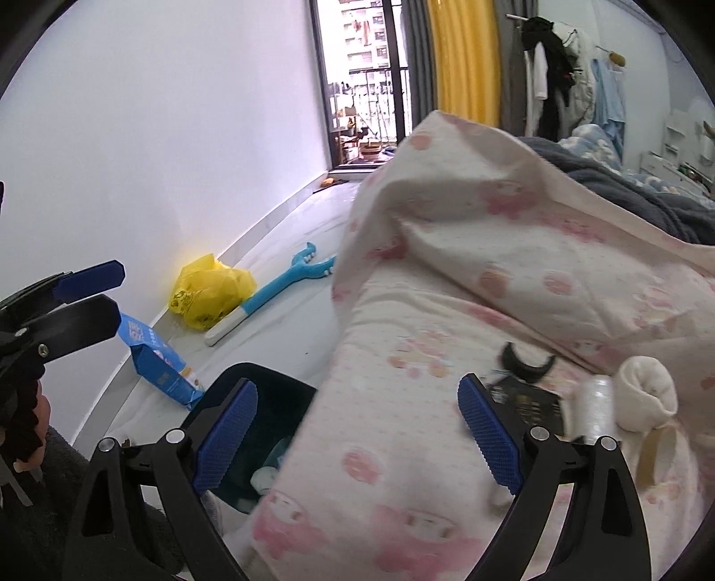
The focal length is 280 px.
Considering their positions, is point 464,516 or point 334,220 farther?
point 334,220

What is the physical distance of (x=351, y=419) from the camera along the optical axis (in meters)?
0.19

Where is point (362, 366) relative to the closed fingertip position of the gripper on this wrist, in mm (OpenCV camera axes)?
(4, 18, 99)

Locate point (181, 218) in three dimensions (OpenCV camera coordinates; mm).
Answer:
(-709, -338, 915)

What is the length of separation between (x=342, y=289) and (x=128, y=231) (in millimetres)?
848

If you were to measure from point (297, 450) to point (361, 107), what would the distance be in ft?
10.74

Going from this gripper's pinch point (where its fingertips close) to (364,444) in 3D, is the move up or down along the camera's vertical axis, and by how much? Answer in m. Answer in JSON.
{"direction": "down", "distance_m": 0.059}

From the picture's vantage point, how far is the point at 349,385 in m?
0.22

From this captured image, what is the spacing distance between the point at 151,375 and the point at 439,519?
0.72 meters

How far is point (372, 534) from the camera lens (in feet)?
0.38

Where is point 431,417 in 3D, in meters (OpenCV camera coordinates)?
(0.053, 0.081, 0.175)

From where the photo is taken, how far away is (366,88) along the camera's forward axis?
234.7 cm

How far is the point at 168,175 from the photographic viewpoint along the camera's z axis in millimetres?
799

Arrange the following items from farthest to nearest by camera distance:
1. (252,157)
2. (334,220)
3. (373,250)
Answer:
(334,220) → (252,157) → (373,250)

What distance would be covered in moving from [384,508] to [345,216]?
1.54m

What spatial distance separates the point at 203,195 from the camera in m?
1.01

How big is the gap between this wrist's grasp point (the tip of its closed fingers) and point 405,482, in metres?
0.08

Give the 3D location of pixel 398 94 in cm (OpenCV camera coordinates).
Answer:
(32.0, -158.5, 165.5)

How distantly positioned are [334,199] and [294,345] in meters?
1.26

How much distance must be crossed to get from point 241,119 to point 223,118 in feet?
0.47

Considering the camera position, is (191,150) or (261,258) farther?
(261,258)

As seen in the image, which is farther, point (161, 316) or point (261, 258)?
point (261, 258)

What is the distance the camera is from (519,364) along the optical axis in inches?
7.31

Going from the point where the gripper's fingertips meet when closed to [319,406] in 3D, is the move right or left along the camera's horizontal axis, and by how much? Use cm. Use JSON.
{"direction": "left", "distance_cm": 3.1}

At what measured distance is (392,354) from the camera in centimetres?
22.9

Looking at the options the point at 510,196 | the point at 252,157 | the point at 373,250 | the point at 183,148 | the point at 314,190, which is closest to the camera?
the point at 510,196

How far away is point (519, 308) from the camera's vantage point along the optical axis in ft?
0.72
